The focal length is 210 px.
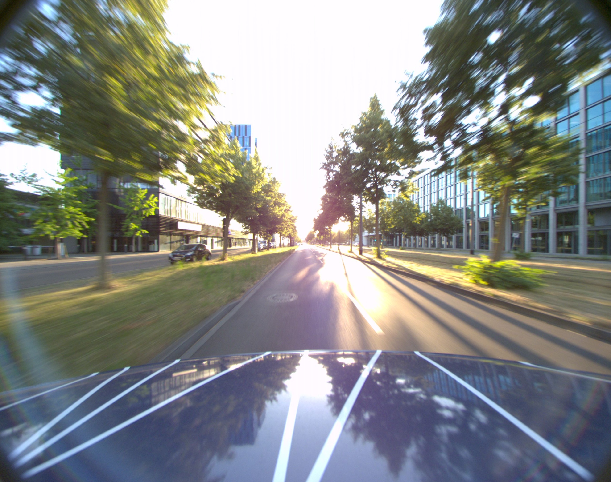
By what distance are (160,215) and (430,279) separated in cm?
3190

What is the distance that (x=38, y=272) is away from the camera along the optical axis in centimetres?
1168

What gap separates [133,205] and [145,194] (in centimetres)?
188

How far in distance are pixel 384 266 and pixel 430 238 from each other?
66.3 meters

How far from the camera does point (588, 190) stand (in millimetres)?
30860

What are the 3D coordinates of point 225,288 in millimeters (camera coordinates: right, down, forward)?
(-2764, 1542, 7301)

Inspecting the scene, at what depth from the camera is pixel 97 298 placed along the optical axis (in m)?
6.04

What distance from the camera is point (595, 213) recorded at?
101ft

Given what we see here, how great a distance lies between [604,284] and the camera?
7620mm

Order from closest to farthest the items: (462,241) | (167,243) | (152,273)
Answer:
(152,273) < (167,243) < (462,241)

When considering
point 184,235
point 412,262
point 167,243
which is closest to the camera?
point 412,262

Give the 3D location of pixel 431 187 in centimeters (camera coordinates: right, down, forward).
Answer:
(3967, -1784, 6848)

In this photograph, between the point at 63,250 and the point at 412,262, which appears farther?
the point at 63,250

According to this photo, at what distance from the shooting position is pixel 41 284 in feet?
28.7

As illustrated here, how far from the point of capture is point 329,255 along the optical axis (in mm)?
25289

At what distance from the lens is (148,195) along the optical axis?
28219mm

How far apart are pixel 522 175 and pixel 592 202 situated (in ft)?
136

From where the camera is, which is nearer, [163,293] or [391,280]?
[163,293]

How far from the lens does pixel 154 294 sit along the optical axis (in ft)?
20.5

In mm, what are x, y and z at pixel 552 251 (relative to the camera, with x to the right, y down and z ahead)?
(39898, 1229, 34857)

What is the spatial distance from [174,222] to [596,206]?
59.2m

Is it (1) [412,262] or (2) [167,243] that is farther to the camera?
(2) [167,243]

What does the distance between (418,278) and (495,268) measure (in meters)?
2.48
